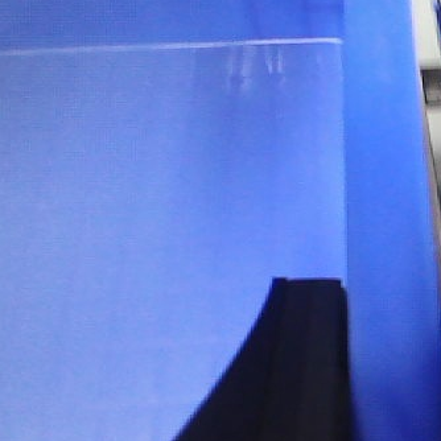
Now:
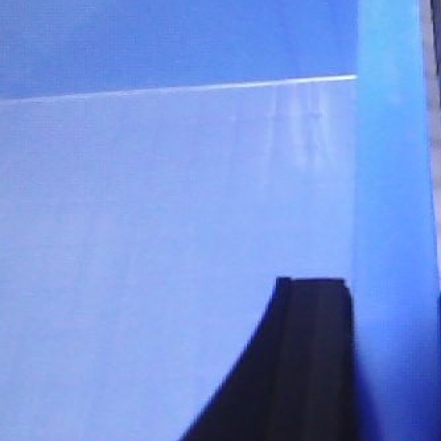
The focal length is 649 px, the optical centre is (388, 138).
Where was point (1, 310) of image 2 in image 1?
out of view
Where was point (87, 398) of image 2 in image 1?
[50, 350]
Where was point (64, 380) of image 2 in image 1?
[25, 335]
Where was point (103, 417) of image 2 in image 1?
[66, 368]
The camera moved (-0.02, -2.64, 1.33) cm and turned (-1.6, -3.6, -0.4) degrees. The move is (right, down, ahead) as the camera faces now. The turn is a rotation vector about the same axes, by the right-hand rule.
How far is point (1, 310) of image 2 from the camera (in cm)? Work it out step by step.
In image 1: out of view, so can't triangulate
Depth by eye ~ 28.7 cm
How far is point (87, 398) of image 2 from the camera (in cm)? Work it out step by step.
In image 1: (50, 350)
Lens distortion: small
Without the rotation = (50, 350) rotated by (1.6, 3.6, 0.4) degrees = (101, 322)
Disparity in y = 322 - 398 = -76 px
Pixels from centre = 322 - 138 = 184 px
Depth = (focal length * move down - pixels from centre * move ahead) / disparity = (649 * (-2.64) - 184 * 1.33) / (-76) = (-1713.36 - 244.72) / (-76) = -1958.08 / (-76) = 25.8 cm
